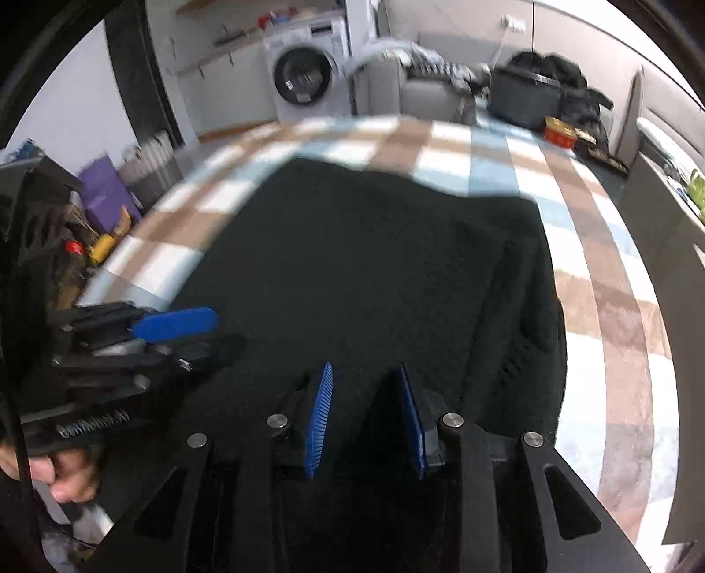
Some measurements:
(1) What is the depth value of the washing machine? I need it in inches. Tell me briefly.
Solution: I'd say 55.7 inches.
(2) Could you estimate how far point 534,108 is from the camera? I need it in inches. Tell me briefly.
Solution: Around 23.1 inches.
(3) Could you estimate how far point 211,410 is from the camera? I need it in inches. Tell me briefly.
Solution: The camera is 5.2 inches from point 211,410.
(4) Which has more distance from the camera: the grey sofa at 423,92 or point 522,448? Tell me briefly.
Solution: It's the grey sofa at 423,92.
